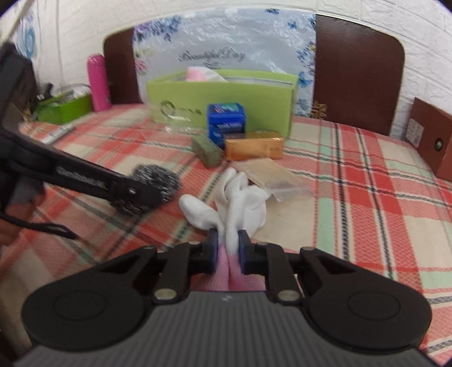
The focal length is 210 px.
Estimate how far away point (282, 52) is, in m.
0.378
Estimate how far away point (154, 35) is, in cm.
43.5
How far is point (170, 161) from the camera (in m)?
0.292
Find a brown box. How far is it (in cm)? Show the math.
Location: (258, 144)
Edges: (225, 146), (283, 144)
Size in pixels = sqrt((283 - 225)^2 + (146 - 144)^2) = 58 px
Actual size: about 8.1 cm
Distance = focal length * actual size / size in pixels = 210 * 8.1 / 58 = 29.3 cm
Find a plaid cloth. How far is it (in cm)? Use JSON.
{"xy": [377, 209], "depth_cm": 20.5}
